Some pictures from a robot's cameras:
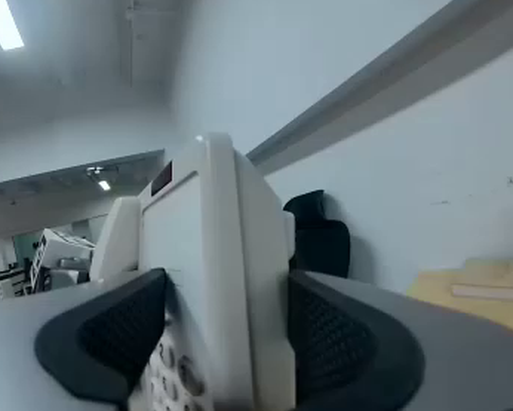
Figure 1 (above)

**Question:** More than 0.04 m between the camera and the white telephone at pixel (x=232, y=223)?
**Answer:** Yep.

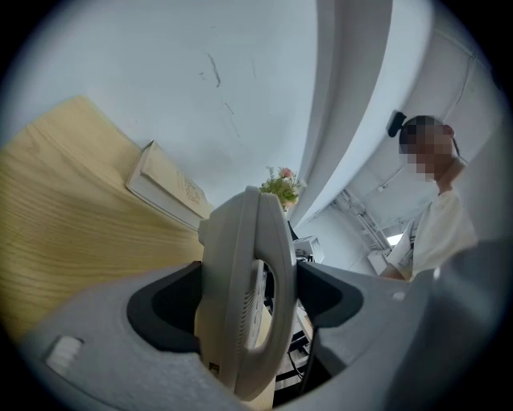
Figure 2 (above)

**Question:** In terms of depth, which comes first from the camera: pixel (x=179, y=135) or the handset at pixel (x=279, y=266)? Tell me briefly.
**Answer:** Should be the handset at pixel (x=279, y=266).

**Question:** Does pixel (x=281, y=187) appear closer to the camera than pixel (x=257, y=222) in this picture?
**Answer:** Nope.

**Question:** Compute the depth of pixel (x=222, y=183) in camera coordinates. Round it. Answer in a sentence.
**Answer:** It's roughly 0.5 m from the lens.

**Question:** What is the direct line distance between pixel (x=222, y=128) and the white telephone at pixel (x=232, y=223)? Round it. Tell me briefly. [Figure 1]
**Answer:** About 1.6 m apart.

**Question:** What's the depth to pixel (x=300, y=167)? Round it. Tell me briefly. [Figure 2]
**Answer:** Looks like 0.8 m.

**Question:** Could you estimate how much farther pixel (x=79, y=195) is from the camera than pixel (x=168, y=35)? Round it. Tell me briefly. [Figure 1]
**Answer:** Approximately 2.1 m.

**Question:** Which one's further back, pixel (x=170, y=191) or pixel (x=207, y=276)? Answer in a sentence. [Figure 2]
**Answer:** Pixel (x=170, y=191) lies farther out.

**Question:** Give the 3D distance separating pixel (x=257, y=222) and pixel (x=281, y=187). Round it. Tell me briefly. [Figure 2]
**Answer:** Around 0.3 m, point to point.

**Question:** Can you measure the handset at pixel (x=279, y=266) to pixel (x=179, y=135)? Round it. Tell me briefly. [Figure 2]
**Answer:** 0.4 m or so.

